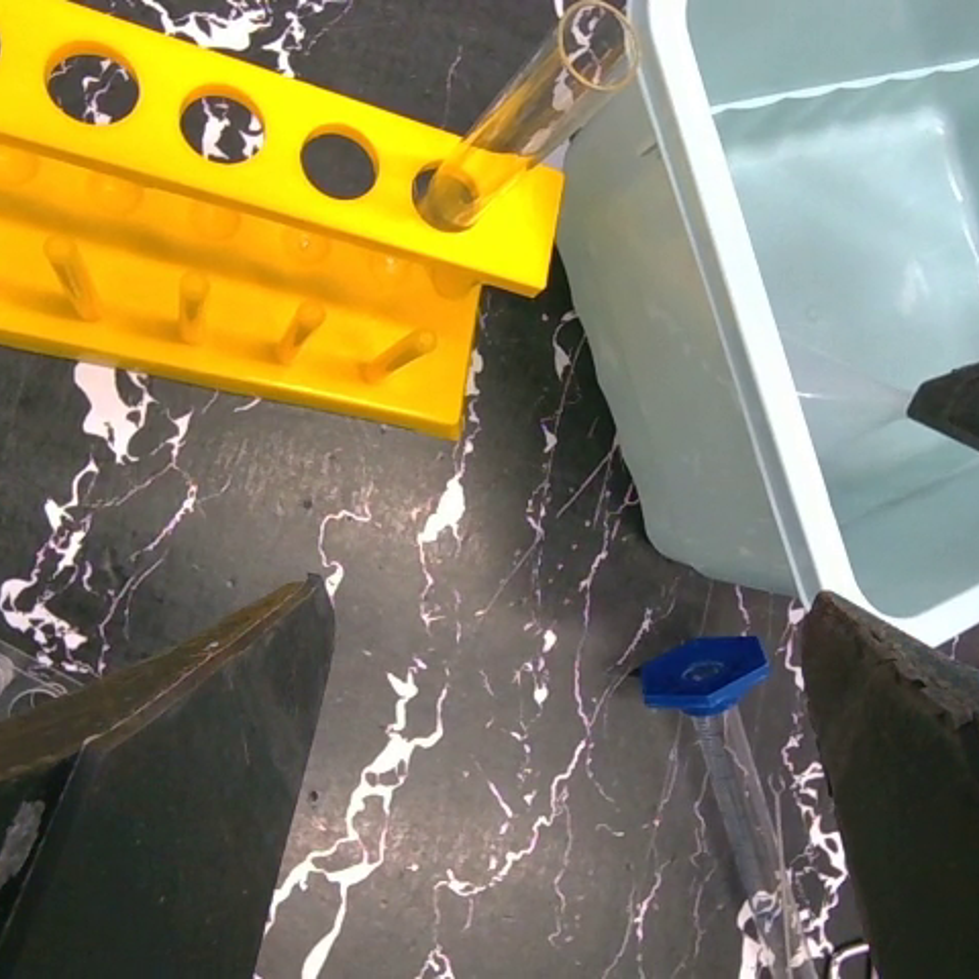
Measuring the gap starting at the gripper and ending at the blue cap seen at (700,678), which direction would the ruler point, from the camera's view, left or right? right
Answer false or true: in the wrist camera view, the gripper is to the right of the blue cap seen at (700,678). false
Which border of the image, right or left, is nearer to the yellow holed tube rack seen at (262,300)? left
